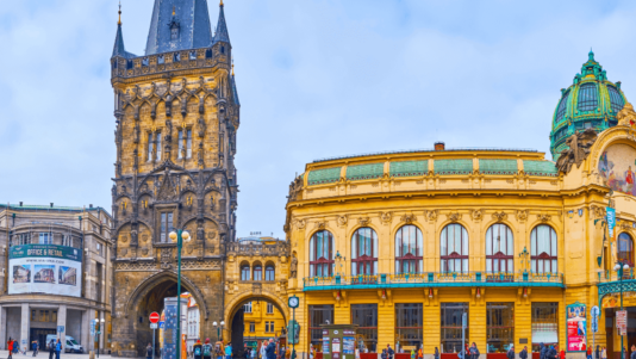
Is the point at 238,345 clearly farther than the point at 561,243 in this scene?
Yes

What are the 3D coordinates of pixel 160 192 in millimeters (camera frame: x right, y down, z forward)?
(-13770, 1122, 75550)

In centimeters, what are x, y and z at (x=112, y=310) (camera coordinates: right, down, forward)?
(-1770, 1133, 7526)

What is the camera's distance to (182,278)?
73828mm

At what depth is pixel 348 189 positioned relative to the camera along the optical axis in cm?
5300

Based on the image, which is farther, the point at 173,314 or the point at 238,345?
the point at 238,345

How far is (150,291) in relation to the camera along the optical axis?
252 ft

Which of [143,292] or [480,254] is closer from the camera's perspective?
[480,254]

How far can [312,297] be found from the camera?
176 feet

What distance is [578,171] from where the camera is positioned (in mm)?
50416

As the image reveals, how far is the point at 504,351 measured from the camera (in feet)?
160

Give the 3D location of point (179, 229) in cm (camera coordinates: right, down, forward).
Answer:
(-1184, 428, 7388)

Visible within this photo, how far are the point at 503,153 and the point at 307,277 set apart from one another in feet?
48.3

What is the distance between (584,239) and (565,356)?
7.19 metres

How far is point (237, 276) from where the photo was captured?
7292 centimetres

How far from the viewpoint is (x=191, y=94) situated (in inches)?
2998

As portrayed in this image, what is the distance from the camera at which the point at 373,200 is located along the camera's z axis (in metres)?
52.0

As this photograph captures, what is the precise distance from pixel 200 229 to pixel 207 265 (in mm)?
3137

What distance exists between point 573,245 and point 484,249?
214 inches

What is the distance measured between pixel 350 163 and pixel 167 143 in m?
27.0

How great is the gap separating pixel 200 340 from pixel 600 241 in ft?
104
